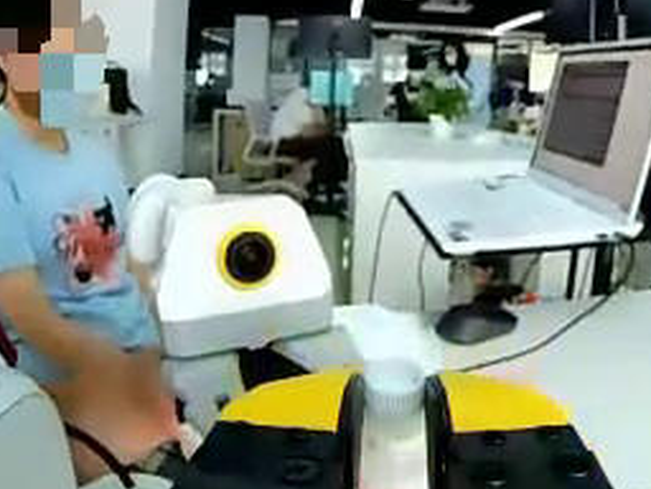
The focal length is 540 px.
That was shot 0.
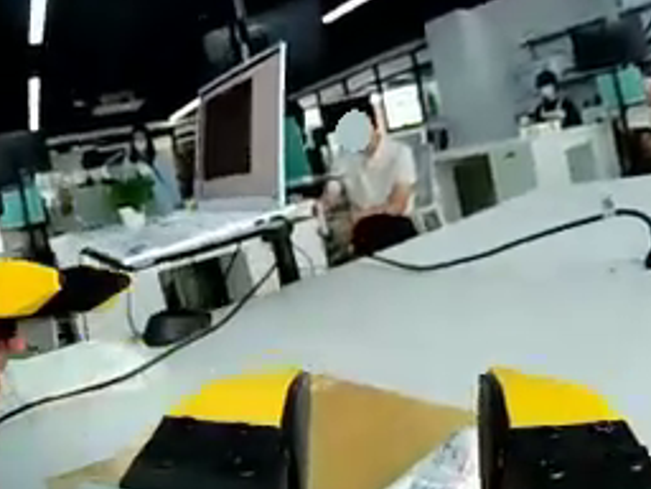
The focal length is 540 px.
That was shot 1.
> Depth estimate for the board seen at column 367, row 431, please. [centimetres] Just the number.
29.5
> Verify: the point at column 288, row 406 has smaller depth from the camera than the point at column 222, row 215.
yes
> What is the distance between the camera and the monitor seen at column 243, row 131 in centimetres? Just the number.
86.0
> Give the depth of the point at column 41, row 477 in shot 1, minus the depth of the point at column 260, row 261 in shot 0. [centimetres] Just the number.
11.6
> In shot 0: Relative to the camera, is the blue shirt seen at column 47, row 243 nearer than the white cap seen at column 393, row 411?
no
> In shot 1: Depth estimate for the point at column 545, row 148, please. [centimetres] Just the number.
359.3
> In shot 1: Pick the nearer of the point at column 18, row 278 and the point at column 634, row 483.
point at column 634, row 483
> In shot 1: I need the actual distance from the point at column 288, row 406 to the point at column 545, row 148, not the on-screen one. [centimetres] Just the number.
389.7
